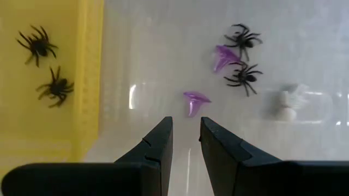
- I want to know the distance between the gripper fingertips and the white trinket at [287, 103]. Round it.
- 10 centimeters.
